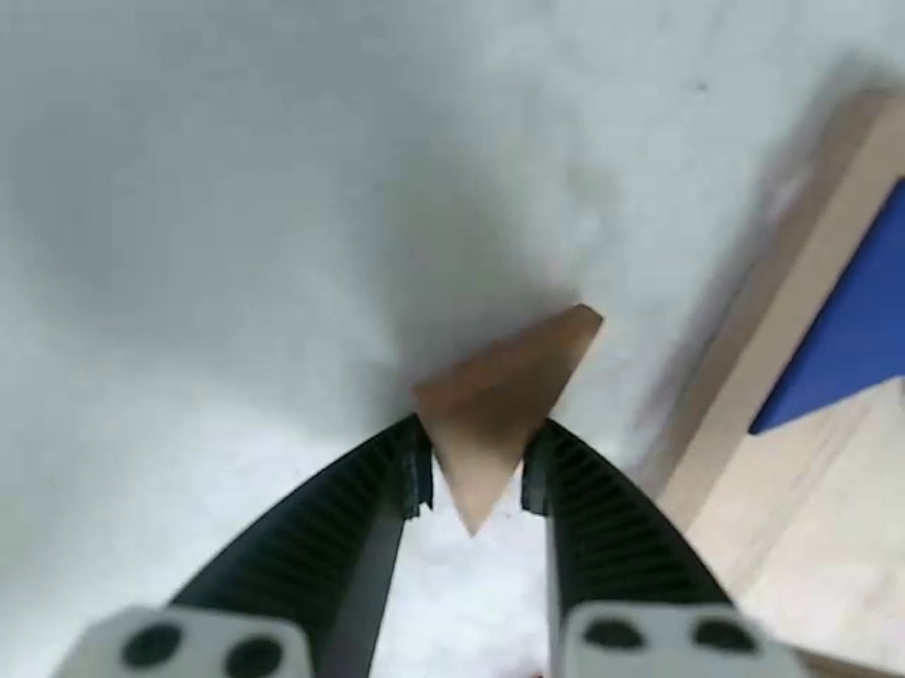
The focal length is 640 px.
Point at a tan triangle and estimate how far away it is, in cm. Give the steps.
Position in the image: (482, 410)
Opposite edges: (449, 372), (539, 426)
Size in pixels = √((539 − 449)² + (426 − 372)²) = 105 px
Physical size ≈ 2.0 cm
Depth = focal length × physical size ÷ size in pixels = 640 × 2.0 ÷ 105 = 12.2 cm
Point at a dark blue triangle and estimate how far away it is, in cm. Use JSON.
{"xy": [850, 352], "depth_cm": 12.6}
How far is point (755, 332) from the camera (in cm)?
12.1
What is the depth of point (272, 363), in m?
0.11
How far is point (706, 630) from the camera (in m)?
0.08
